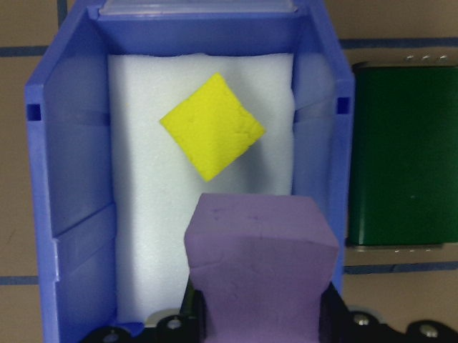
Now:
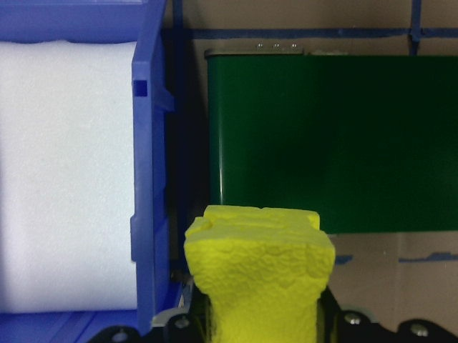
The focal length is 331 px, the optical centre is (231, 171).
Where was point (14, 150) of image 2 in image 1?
[151, 158]
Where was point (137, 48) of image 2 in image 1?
[332, 65]
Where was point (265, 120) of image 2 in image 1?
[415, 132]
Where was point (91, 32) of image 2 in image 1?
[233, 42]
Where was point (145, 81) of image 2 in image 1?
[347, 99]
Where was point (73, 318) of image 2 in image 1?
hidden
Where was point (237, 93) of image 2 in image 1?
[389, 105]
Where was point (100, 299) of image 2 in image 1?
hidden
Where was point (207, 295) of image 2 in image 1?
moved
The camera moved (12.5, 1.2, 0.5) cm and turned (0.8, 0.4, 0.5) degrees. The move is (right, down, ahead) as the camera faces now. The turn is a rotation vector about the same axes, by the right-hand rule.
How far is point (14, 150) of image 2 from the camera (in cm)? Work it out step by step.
Match in image 1: (151, 158)
Lens distortion: small
Without the rotation = (151, 158) rotated by (-0.8, -0.4, -0.5) degrees = (148, 163)
Parallax in x = 148 - 14 = 134 px
Pixels from centre = 148 - 231 = -83 px
Depth = (focal length · move right - pixels from centre · move ahead) / parallax = (331 · 12.5 - (-83) · 0.5) / 134 = (4137.5 - (-41.5)) / 134 = 4179 / 134 = 31.2 cm
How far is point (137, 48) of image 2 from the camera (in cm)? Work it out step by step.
Match in image 1: (332, 65)
Lens distortion: small
Without the rotation = (332, 65) rotated by (-0.8, -0.4, -0.5) degrees = (328, 69)
Parallax in x = 328 - 137 = 191 px
Pixels from centre = 328 - 231 = 97 px
Depth = (focal length · move right - pixels from centre · move ahead) / parallax = (331 · 12.5 - 97 · 0.5) / 191 = (4137.5 - 48.5) / 191 = 4089 / 191 = 21.4 cm
